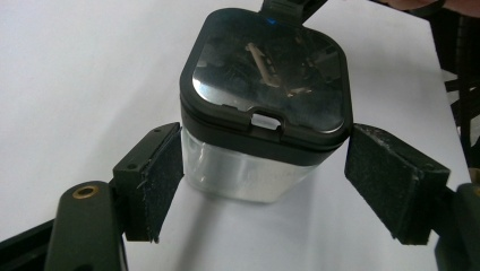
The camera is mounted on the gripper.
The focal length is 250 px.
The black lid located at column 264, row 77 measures 2.7 in across.
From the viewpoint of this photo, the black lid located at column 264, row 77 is 4.3 in away.
